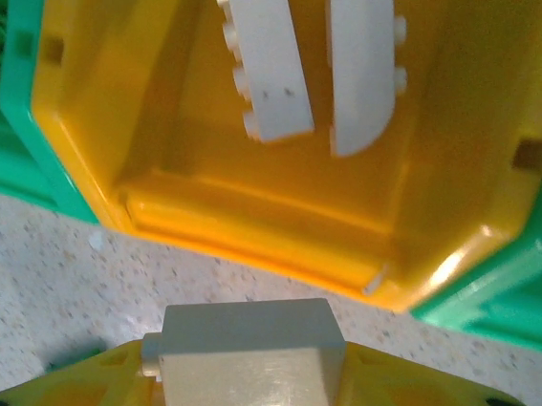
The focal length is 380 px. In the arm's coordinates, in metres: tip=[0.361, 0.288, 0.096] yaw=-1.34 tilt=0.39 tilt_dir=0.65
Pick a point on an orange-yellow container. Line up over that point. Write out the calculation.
Orange-yellow container: pixel (137, 103)
Spot straight below the gripper: (243, 361)
Error right in the image ~ -0.043 m
Error up in the image ~ 0.073 m
Image right, in the arm's axes = (cos(yaw), sin(yaw)) = (cos(-1.34), sin(-1.34)) = (0.229, -0.973)
Image up, in the arm's axes = (-sin(yaw), cos(yaw)) = (0.973, 0.229)
Move = error right * image right + error up * image up = -0.043 * (0.229, -0.973) + 0.073 * (0.973, 0.229) = (0.061, 0.059) m
Goal = tip + move = (0.361, 0.288) + (0.061, 0.059) = (0.422, 0.347) m
Distance to move = sqrt(0.061**2 + 0.059**2) = 0.085 m
Lined up to begin with (within 0.02 m)? 0.085 >= 0.02, so no
